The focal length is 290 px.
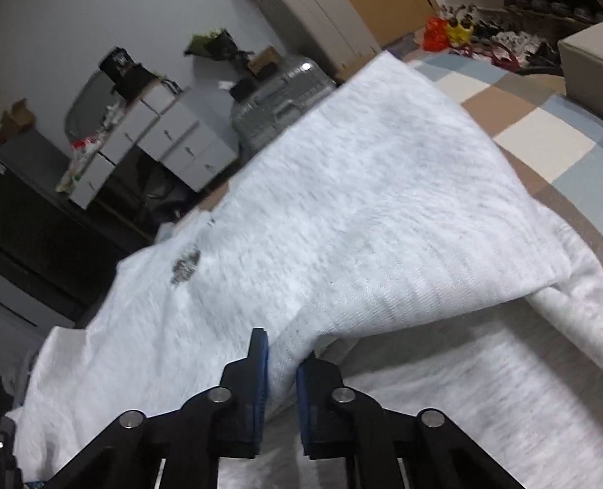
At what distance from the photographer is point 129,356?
0.208 m

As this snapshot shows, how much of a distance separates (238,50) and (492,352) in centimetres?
172.7

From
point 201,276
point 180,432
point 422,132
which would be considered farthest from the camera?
point 201,276

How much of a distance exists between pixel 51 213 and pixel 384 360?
1980mm

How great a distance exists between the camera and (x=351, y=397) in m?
0.075

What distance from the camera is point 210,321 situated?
171mm

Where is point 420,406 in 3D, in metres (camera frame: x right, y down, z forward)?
(0.059, 0.076, 0.116)

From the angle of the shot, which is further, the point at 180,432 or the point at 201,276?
the point at 201,276

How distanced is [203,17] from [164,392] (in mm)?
1862

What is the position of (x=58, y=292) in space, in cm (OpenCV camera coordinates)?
(-196.1, 35.5, 172.9)

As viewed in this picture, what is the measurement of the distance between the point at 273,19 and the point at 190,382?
1.745 meters

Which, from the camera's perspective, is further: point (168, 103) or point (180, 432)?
point (168, 103)

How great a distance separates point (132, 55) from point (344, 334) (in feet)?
6.407

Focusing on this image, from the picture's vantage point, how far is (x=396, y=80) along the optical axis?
0.177 meters

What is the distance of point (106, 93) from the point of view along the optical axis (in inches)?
51.17

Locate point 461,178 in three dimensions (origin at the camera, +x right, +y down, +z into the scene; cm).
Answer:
(7.2, -3.1, 11.5)

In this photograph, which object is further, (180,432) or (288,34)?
(288,34)

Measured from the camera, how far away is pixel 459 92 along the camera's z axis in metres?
0.224

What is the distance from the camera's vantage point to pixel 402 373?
0.130 m

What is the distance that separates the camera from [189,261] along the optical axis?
0.718 ft

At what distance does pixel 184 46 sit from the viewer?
1.338 m

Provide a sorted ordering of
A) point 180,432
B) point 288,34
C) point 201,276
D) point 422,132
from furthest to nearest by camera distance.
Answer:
point 288,34
point 201,276
point 422,132
point 180,432

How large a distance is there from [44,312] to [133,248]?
4.351ft
